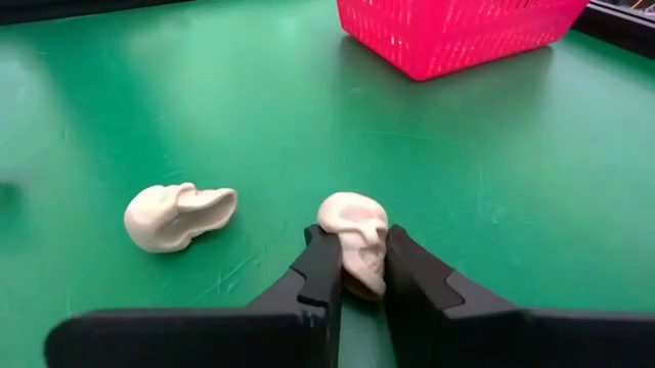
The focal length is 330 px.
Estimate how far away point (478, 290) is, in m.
0.064
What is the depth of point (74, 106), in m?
0.186
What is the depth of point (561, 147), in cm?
15.9
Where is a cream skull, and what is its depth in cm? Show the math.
Pixel: (174, 213)
Edge pixels: (178, 185), (183, 249)
Apparent span = sqrt((183 - 178)**2 + (249 - 185)**2) = 64 px
Physical span ~ 2.2 cm
Depth = focal length * physical span / apparent span = 330 * 2.2 / 64 = 11.3 cm
